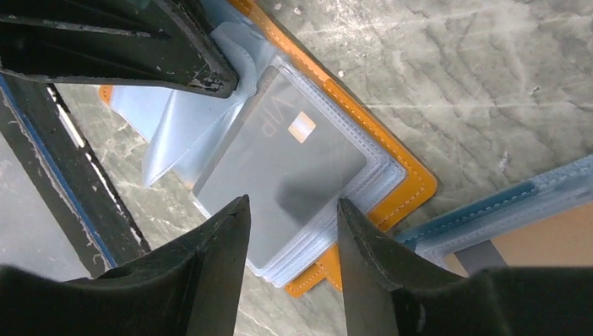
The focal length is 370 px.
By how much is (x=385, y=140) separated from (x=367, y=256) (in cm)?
6.3

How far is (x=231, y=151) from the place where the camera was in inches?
6.69

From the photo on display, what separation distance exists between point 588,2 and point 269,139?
0.12 metres

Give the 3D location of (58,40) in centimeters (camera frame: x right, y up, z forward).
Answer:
(-8.3, 4.4, 12.7)

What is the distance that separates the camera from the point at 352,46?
131mm

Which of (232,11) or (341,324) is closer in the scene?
(232,11)

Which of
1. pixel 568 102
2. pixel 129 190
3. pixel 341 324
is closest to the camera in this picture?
pixel 568 102

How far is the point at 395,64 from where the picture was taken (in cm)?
12.5

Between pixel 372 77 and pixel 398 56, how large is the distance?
0.01 metres

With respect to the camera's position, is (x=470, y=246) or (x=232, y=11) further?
(x=232, y=11)

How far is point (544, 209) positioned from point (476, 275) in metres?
0.09

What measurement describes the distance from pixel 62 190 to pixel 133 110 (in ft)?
0.57

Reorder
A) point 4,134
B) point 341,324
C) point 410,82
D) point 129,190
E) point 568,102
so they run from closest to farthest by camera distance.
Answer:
point 568,102 → point 410,82 → point 341,324 → point 129,190 → point 4,134

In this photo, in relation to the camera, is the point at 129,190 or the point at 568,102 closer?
the point at 568,102

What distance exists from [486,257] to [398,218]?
0.120ft

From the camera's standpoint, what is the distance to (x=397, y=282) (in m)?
0.07

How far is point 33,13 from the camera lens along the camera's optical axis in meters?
0.11

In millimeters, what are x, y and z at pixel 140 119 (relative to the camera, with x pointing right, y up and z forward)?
(-80, 25, 188)

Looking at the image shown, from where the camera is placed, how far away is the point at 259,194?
17.0 centimetres

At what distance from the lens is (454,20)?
11.0 centimetres

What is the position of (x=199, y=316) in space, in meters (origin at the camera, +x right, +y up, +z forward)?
(-0.021, -0.032, 0.080)

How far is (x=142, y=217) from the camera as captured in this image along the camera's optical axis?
0.26 m

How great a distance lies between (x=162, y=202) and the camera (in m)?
0.24
